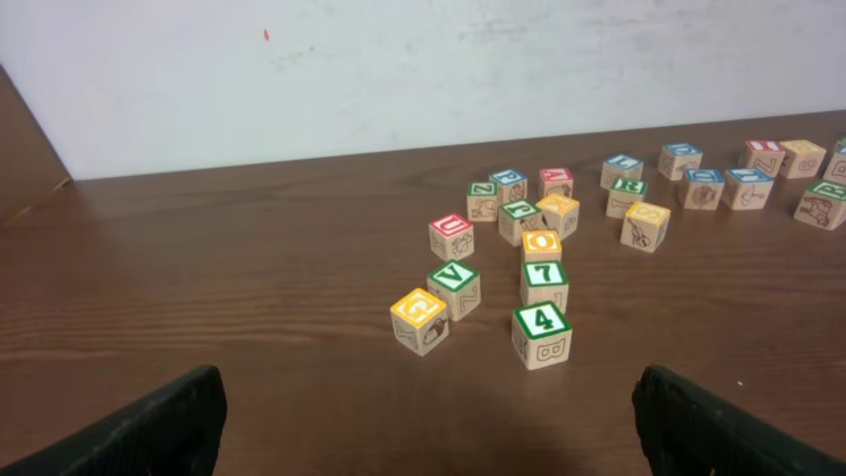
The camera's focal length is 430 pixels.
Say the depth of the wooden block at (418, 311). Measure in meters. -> 0.301 m
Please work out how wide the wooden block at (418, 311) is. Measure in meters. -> 0.042 m
